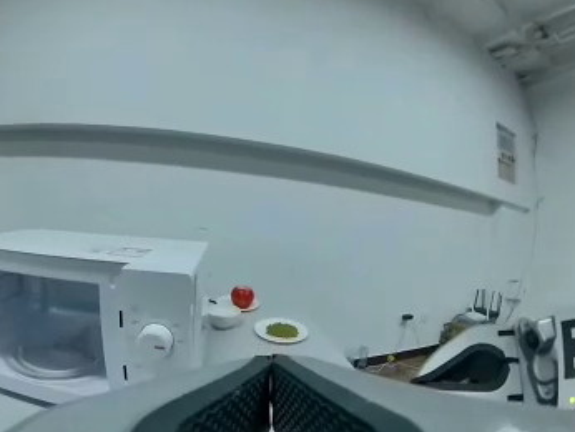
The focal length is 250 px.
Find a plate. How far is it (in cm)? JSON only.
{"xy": [263, 324], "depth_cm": 72.0}
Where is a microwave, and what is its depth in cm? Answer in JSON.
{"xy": [88, 294], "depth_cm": 51.1}
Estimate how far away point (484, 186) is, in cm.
173.2
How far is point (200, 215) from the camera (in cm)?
137.9
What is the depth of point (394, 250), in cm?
168.3
